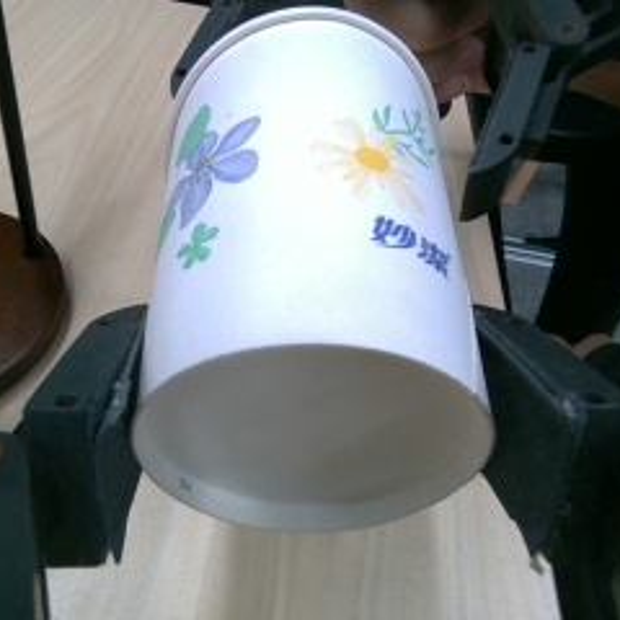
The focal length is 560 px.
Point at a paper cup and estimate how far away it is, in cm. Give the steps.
Position in the image: (313, 427)
Edges: (156, 268), (461, 268)
Size in pixels = 461 - 156 = 305 px
Actual size: about 4.3 cm
Depth = focal length * actual size / size in pixels = 560 * 4.3 / 305 = 7.9 cm
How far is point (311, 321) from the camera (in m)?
0.062
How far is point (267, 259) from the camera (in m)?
0.068
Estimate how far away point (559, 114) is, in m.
0.348
